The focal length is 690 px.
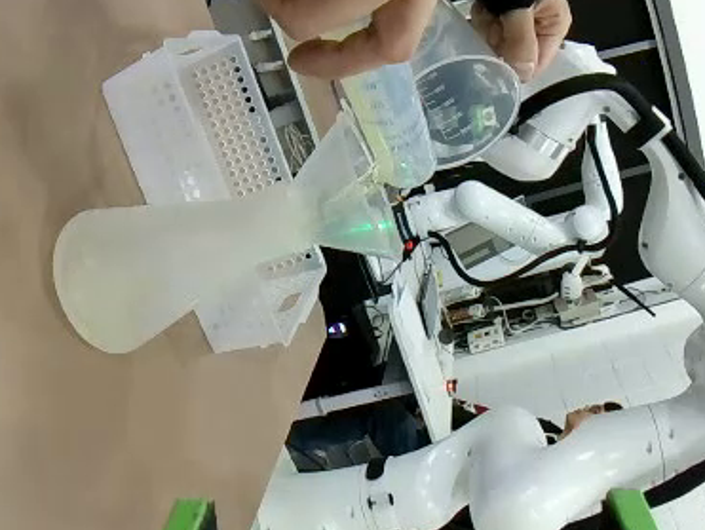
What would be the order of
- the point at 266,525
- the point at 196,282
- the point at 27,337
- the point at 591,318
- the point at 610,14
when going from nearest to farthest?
the point at 27,337
the point at 196,282
the point at 266,525
the point at 610,14
the point at 591,318

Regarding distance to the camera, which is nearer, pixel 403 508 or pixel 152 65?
pixel 152 65

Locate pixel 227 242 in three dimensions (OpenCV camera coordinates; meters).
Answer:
(-0.077, -0.014, 0.417)

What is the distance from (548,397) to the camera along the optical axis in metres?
4.342

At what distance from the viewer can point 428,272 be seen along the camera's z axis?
2.580 meters

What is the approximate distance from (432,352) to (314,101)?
0.963 m

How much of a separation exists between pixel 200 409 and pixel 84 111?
0.268m

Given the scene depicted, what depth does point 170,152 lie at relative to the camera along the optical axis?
1.841ft

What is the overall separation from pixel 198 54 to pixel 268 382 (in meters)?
0.350

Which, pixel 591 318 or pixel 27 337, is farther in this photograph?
pixel 591 318

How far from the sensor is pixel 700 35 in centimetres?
405.6

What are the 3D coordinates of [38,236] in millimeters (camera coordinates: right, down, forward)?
(-209, -22, 427)

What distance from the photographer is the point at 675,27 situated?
13.413 feet

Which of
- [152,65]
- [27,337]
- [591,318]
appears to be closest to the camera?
[27,337]

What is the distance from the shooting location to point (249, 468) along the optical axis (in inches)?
24.73

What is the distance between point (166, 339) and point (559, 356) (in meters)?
4.520

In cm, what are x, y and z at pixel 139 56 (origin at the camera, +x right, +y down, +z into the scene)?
(-21.1, -20.7, 64.0)

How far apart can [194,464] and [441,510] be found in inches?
16.43

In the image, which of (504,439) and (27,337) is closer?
(27,337)

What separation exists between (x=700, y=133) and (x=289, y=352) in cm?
440.7

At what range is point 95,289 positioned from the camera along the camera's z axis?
1.403 feet

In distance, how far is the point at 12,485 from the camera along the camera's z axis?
0.336 meters

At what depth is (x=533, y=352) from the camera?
16.058ft
